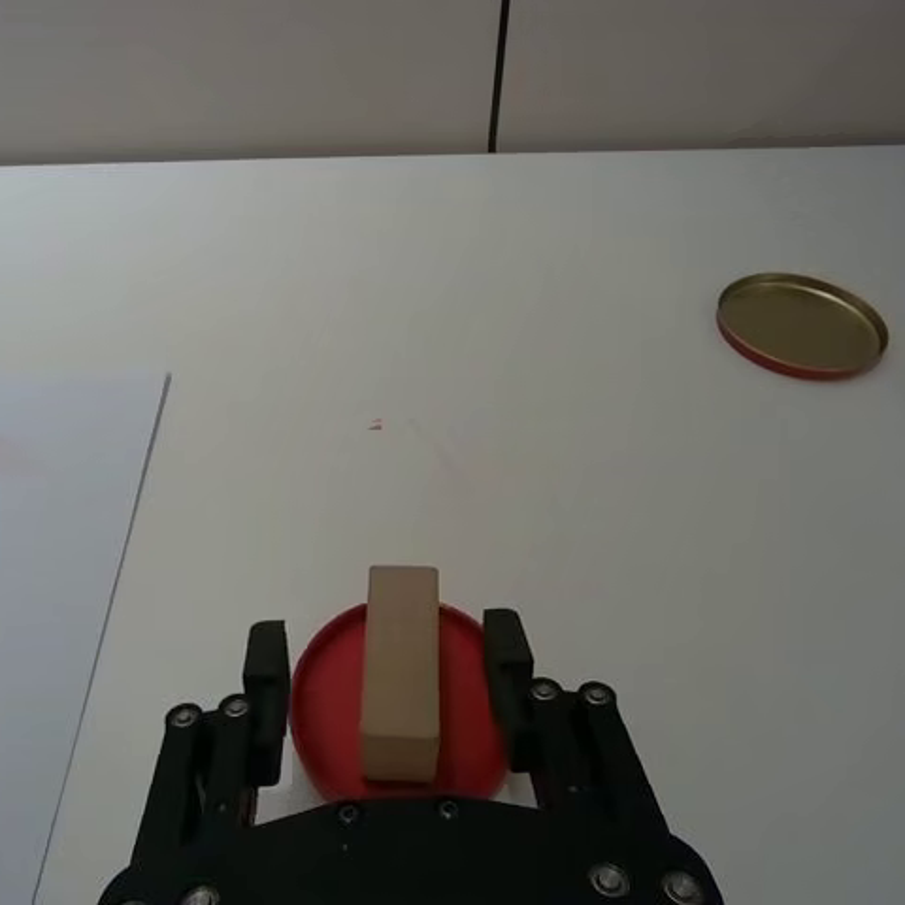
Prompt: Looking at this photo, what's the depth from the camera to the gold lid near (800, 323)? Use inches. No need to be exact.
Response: Estimated at 13 in.

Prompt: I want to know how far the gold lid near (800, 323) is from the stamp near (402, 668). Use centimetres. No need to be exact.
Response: roughly 26 cm

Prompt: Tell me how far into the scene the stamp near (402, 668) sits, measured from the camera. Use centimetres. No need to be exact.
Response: Depth: 17 cm.

